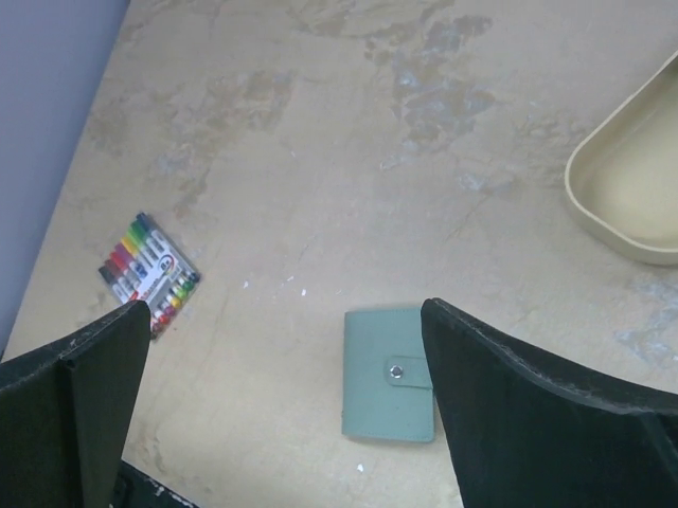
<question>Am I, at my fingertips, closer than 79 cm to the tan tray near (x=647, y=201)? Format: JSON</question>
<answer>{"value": true}</answer>
